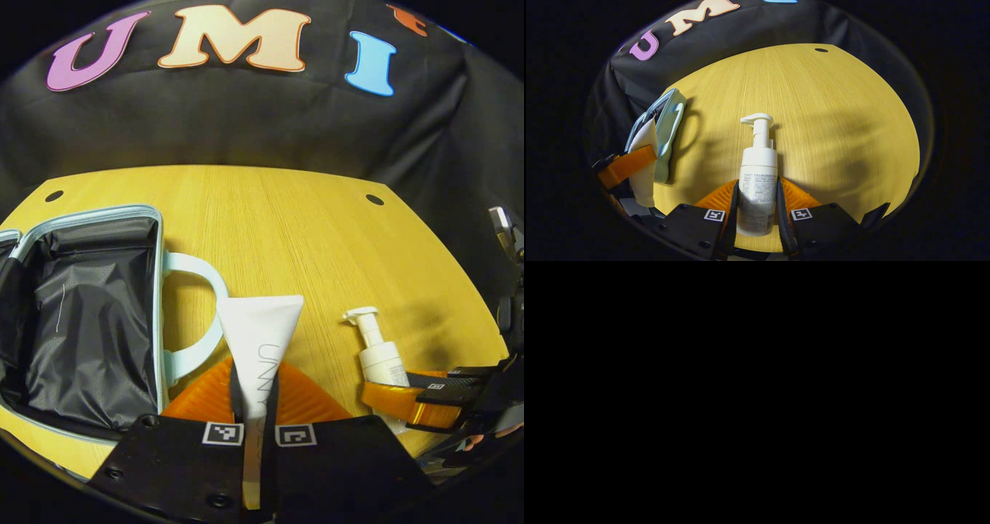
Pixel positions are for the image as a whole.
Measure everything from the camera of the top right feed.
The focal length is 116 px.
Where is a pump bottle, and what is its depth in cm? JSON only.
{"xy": [756, 181], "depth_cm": 11.4}
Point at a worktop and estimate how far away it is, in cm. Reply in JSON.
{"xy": [823, 109], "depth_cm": 18.7}
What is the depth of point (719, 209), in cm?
7.4
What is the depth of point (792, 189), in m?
0.109
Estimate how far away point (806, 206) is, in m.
0.076
